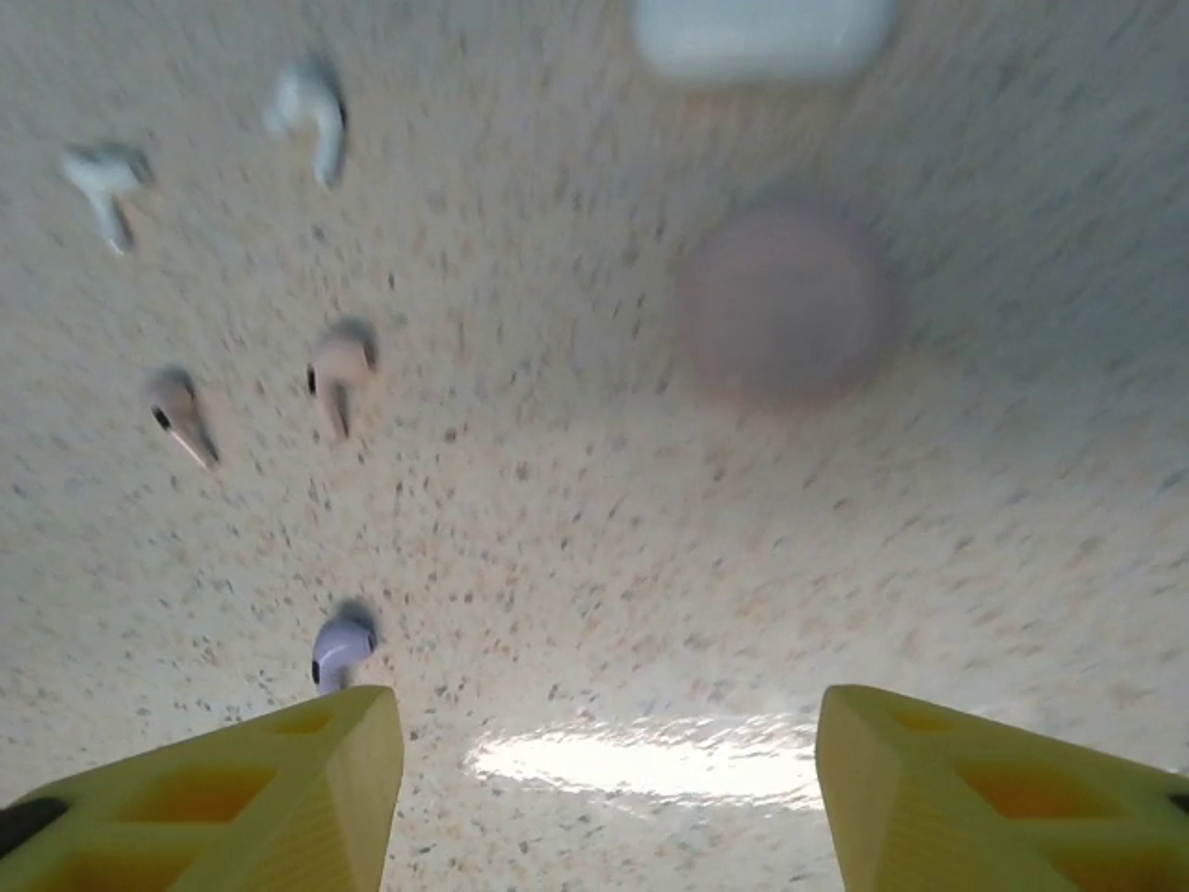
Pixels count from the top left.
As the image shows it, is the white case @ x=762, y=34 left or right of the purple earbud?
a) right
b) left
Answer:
a) right
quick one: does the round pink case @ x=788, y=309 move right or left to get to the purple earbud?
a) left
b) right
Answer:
a) left
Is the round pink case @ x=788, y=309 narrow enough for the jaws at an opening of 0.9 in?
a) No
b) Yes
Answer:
a) No
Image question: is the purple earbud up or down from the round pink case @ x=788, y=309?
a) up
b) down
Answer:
b) down
